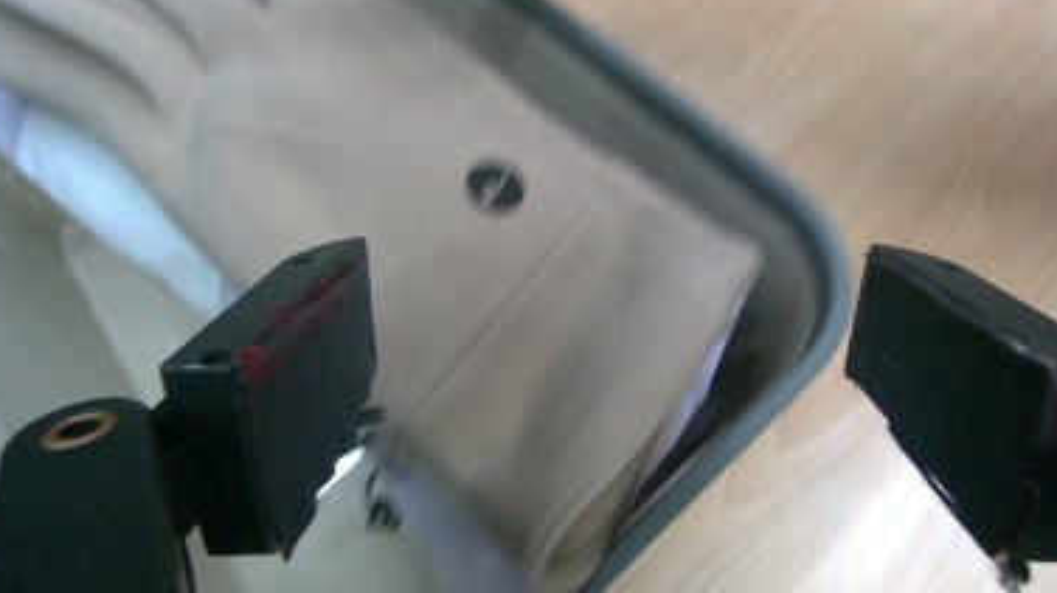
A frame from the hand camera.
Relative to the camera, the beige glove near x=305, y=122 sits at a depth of 15 centimetres.
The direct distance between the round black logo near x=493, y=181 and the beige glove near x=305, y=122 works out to 5 centimetres.
